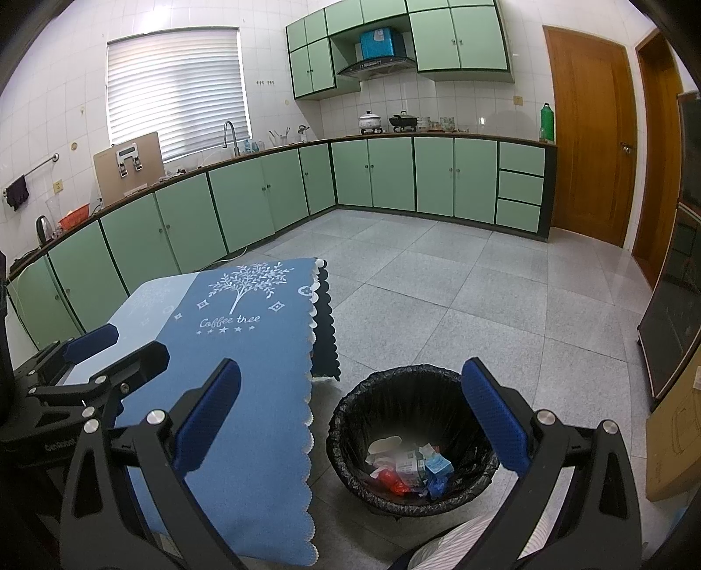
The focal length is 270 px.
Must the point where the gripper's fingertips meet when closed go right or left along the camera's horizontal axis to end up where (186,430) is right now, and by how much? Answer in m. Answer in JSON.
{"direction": "left", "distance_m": 0.054}

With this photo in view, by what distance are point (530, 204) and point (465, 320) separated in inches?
48.35

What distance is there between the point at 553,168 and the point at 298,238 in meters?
2.08

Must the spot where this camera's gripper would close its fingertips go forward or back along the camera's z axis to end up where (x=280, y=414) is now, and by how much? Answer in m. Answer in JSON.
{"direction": "forward", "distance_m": 0.162}

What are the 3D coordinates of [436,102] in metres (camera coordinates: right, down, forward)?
(0.790, -1.757, 2.023)

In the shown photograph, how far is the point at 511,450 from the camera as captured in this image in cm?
6.4

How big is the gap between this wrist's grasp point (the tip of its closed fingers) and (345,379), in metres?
0.85

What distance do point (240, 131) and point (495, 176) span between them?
7.586 feet

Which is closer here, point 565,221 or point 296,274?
point 296,274

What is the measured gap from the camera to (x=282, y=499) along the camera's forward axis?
0.668 feet

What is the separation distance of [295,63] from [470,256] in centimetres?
272.6

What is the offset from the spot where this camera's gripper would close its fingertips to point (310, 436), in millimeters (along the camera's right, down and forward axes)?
(-50, 133, 140)

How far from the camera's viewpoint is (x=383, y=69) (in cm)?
190.1

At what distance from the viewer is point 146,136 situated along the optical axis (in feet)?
4.11

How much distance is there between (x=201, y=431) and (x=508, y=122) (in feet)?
8.69

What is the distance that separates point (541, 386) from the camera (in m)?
0.73

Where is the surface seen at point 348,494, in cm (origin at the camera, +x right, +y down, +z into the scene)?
(-1.3, 56.9, 57.6)

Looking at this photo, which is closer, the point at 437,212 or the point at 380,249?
the point at 380,249

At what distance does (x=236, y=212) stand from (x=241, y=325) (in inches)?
68.08

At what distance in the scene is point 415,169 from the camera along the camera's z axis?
2.07 metres

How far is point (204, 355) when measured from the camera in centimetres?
38.0

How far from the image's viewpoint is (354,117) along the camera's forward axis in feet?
8.54

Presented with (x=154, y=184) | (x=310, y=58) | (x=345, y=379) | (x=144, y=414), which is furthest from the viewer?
(x=310, y=58)

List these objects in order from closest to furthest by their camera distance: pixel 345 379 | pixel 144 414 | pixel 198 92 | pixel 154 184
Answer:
pixel 144 414 < pixel 345 379 < pixel 154 184 < pixel 198 92

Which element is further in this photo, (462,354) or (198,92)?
(198,92)

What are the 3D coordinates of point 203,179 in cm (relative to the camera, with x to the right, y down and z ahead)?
(-105.8, -76.7, 158.2)

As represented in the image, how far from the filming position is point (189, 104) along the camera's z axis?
1610 millimetres
